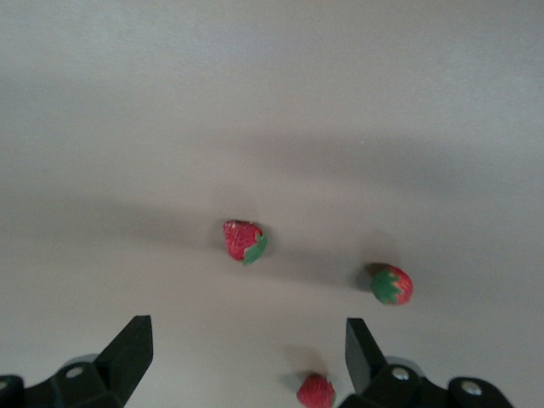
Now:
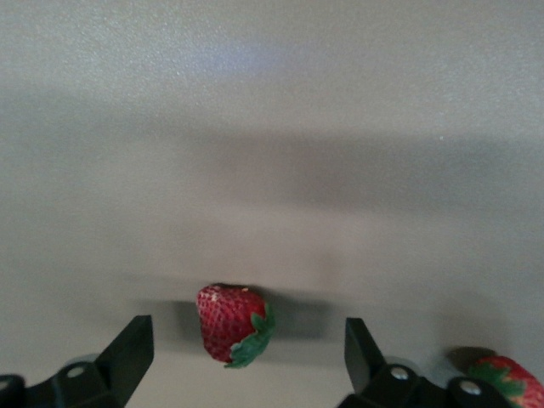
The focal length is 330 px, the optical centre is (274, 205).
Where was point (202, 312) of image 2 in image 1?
[227, 233]
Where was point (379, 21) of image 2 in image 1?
[330, 79]
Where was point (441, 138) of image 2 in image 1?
[362, 142]
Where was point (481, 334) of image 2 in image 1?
[384, 255]
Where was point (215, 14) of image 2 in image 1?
[244, 69]
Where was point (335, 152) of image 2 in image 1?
[305, 147]
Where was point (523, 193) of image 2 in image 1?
[405, 174]
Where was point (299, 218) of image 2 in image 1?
[284, 183]
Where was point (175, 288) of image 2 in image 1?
[209, 222]
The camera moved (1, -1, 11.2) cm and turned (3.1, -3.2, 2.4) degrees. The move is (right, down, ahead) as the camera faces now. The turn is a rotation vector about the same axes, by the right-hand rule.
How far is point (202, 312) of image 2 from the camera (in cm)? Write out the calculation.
Same point in image 1: (227, 233)
Lens distortion: small
With the camera's turn undone = (227, 233) rotated by (-3.1, 3.2, -2.4) degrees = (247, 252)
Shift in y = 252 - 312 = -60 px
Pixels from centre = 252 - 205 = 47 px
Depth = (focal length * move down - pixels from centre * move ahead) / shift = (330 * (-1) - 47 * 11.2) / (-60) = (-330 - 526.4) / (-60) = -856.4 / (-60) = 14.3 cm
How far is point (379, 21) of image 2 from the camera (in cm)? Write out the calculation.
Same point in image 1: (330, 79)
Lens distortion: small
With the camera's turn undone = (330, 79) rotated by (-3.1, 3.2, -2.4) degrees = (343, 95)
Shift in y = 95 - 21 = 74 px
Pixels from centre = 95 - 205 = -110 px
Depth = (focal length * move down - pixels from centre * move ahead) / shift = (330 * (-1) - (-110) * 11.2) / 74 = (-330 - (-1232)) / 74 = 902 / 74 = 12.2 cm
